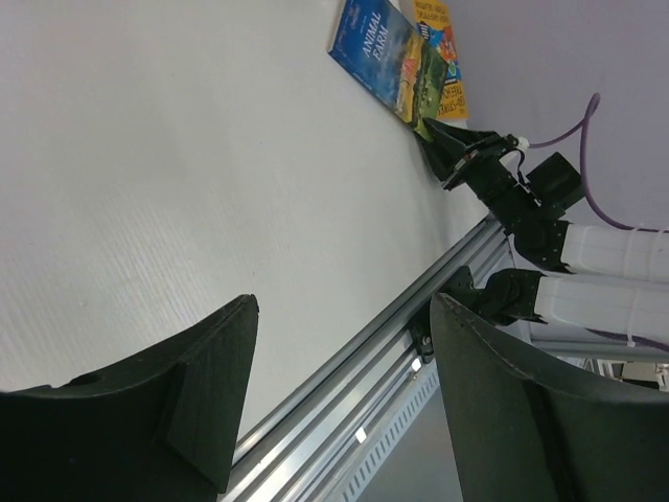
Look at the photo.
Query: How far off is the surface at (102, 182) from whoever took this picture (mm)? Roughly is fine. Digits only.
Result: 296
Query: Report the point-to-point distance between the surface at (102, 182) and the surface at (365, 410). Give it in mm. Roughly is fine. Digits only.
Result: 365
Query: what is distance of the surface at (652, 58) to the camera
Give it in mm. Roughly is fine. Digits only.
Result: 610
